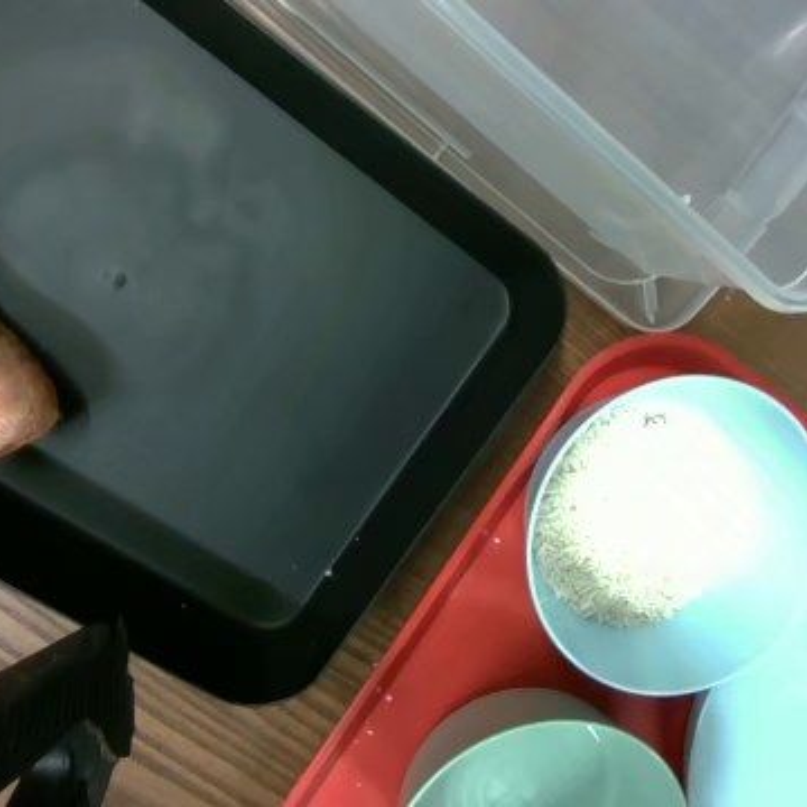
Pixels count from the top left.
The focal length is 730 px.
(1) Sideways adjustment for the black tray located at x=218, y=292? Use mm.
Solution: For the black tray located at x=218, y=292: 96 millimeters to the left.
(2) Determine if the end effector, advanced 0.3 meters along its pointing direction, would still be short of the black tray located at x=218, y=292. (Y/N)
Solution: N
